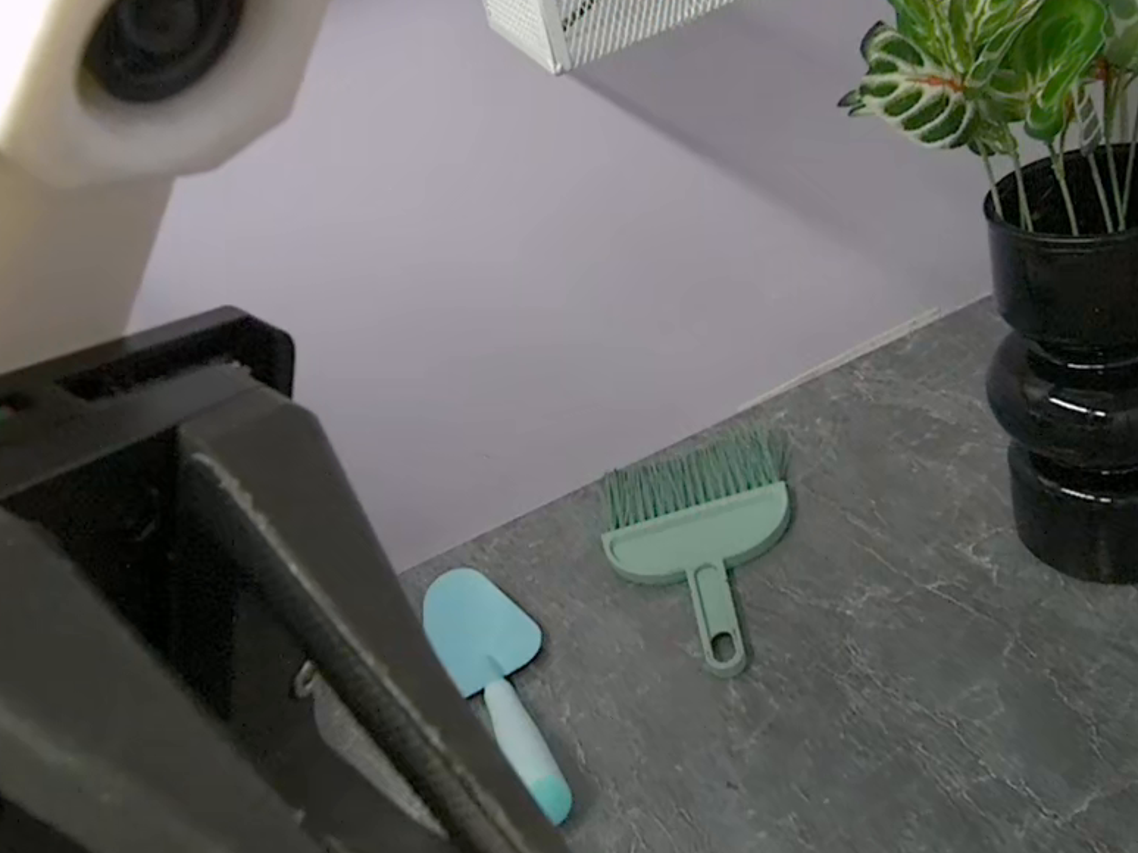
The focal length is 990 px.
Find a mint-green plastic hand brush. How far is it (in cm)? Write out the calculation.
Pixel: (700, 511)
Opposite edges: (604, 548), (761, 552)
Apparent size = √((761 - 604)² + (552 - 548)²) = 157 px
Actual size ≈ 9.9 cm
Depth = focal length · actual size / apparent size = 990 · 9.9 / 157 = 62.4 cm
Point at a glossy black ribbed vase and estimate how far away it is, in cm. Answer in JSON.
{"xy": [1112, 381], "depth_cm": 44.2}
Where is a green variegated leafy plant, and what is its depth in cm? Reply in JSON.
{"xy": [1053, 13], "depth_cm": 38.0}
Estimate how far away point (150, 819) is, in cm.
10.1
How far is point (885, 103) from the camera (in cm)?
40.1
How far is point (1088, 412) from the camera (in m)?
0.448
